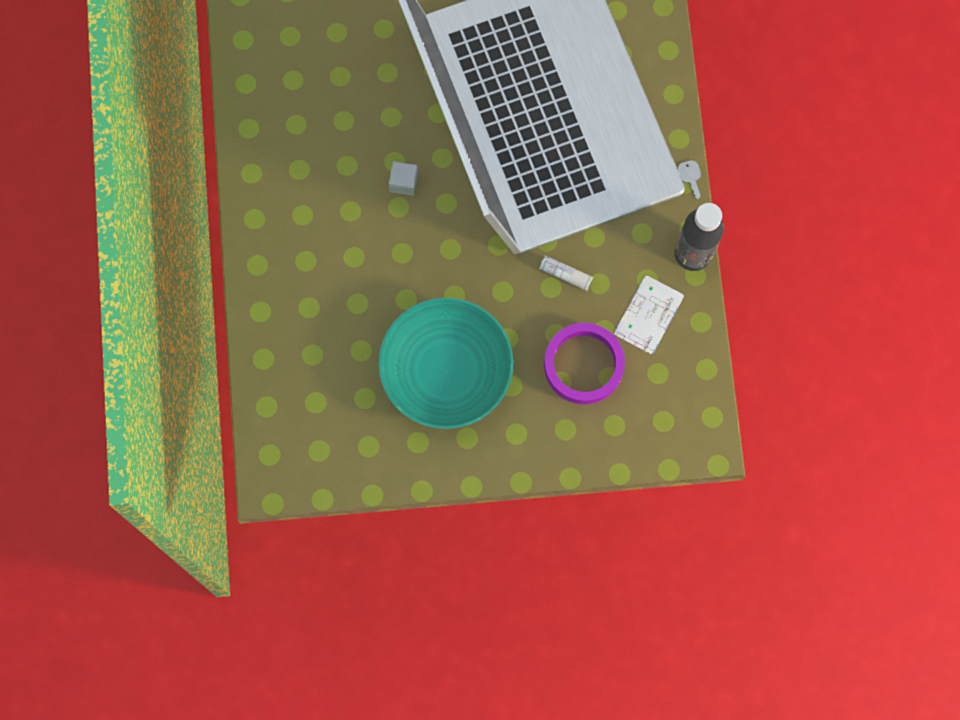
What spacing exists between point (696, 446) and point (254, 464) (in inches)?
21.04

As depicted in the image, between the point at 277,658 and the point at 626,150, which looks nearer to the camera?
the point at 626,150

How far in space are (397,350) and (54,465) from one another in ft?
2.909

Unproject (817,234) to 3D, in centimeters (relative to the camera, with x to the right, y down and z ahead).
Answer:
(54.6, -20.3, 304.3)

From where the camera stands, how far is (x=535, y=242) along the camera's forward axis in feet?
7.622

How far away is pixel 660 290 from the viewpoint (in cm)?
232.2

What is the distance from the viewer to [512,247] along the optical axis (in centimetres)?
229.0

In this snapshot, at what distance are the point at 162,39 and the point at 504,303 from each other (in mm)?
692

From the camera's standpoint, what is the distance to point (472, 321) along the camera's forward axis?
7.517 ft

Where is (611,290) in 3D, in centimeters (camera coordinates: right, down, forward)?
(16.2, -8.6, 232.2)

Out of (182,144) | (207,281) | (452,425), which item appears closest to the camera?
(452,425)

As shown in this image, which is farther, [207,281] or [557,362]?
[207,281]

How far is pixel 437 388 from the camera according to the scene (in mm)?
2287

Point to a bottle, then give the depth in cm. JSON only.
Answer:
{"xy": [699, 237], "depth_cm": 221.4}

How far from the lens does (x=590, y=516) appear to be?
2.934m

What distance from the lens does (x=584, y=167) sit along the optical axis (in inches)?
92.37

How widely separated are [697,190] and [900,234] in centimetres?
80.5

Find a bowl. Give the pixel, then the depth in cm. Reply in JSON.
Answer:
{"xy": [446, 363], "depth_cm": 229.5}

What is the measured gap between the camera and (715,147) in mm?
3076
